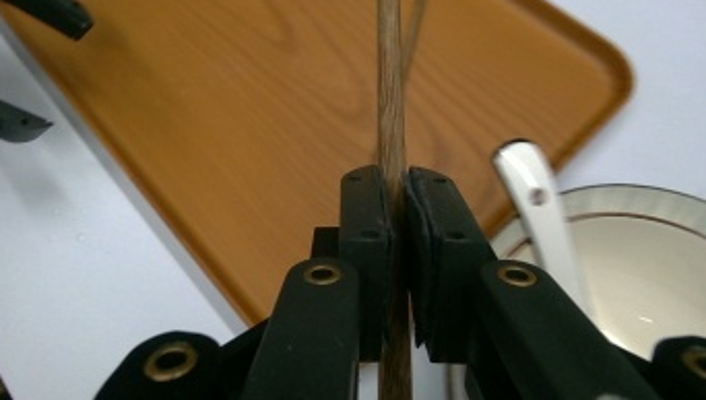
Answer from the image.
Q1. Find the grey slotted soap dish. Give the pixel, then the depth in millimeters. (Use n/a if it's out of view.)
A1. n/a

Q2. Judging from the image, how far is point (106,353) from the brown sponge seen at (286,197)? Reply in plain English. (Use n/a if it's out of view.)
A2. n/a

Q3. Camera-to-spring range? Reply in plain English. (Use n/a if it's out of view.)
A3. n/a

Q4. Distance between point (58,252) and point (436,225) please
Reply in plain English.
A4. Going straight from point (58,252) to point (436,225) covers 218 mm.

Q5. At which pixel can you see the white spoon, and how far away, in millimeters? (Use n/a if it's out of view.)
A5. (533,209), 148 mm

